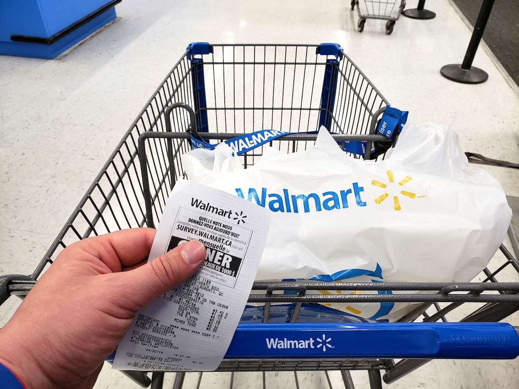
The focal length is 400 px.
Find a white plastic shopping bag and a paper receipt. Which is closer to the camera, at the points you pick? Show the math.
White plastic shopping bag: at (368, 212), depth ≈ 41.7 cm
Paper receipt: at (206, 291), depth ≈ 33.9 cm
Compare the depths: 33.9 < 41.7
Answer: paper receipt
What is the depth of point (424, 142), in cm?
48.6
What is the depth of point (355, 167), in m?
0.460
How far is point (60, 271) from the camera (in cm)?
31.8
